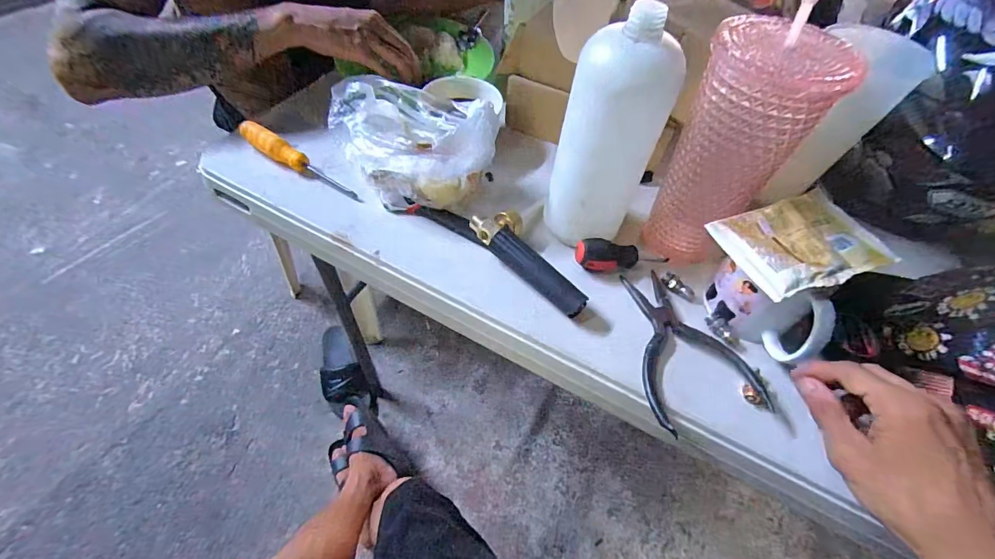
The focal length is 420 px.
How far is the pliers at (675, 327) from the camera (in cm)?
38.1
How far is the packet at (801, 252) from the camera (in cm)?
34.1
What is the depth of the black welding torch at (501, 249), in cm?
42.7
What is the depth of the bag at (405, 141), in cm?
46.0
